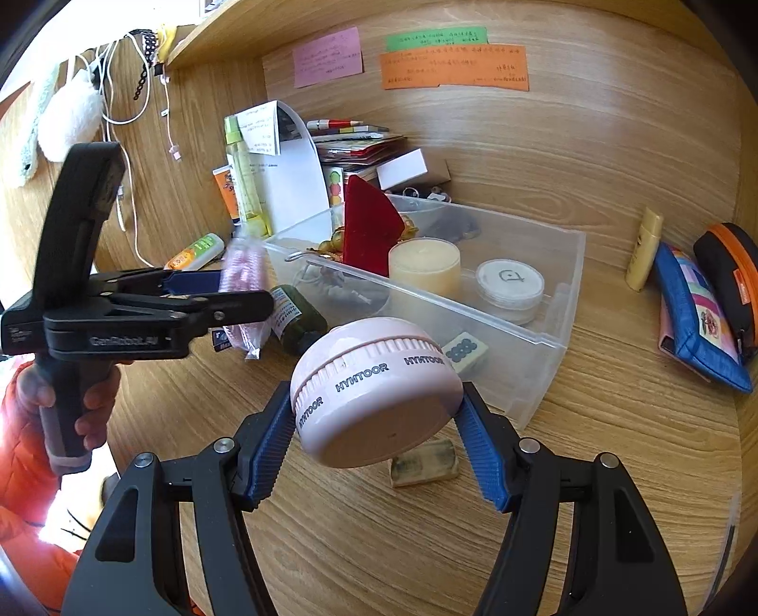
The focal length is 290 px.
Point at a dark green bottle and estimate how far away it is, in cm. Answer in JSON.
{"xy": [296, 318], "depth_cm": 21.1}
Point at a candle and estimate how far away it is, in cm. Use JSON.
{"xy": [424, 263], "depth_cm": 19.9}
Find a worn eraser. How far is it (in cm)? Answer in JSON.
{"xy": [424, 462], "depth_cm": 14.8}
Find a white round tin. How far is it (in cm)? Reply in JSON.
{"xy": [509, 282], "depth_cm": 23.2}
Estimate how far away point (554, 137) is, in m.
0.26
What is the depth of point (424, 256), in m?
0.21
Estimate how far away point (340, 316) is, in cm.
24.0
